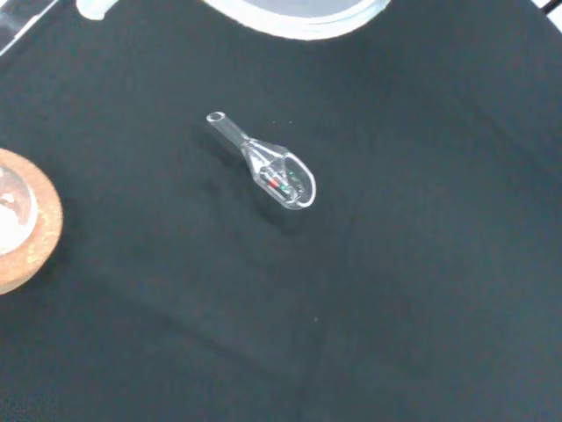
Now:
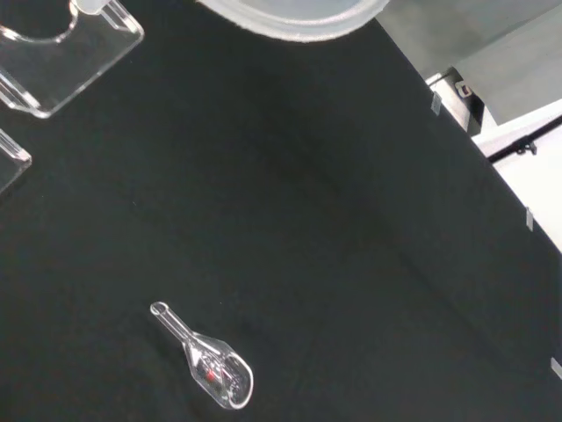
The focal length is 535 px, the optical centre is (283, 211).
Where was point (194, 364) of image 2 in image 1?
[255, 168]
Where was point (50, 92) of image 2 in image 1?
out of view
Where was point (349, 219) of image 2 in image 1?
[393, 48]
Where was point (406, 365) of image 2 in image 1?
[465, 186]
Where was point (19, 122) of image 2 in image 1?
out of view
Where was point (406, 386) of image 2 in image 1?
[467, 205]
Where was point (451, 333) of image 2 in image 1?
[510, 161]
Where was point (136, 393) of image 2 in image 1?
[205, 190]
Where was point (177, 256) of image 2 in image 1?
[225, 72]
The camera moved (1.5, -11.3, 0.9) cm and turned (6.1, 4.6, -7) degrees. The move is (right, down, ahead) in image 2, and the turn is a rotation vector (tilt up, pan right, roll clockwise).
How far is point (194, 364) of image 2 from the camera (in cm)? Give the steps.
In image 1: (255, 168)
Lens distortion: small
Without the rotation = (255, 168) rotated by (-6.1, -4.6, 7) degrees = (214, 219)
Shift in y = 219 - 364 = -145 px
Pixels from centre = 219 - 211 = 8 px
Depth = (focal length * move down - pixels from centre * move ahead) / shift = (535 * (-11.3) - 8 * 0.9) / (-145) = (-6045.5 - 7.2) / (-145) = -6052.7 / (-145) = 41.7 cm
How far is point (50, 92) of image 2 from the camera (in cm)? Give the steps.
In image 1: out of view, so can't triangulate
Depth by eye ~ 22.1 cm
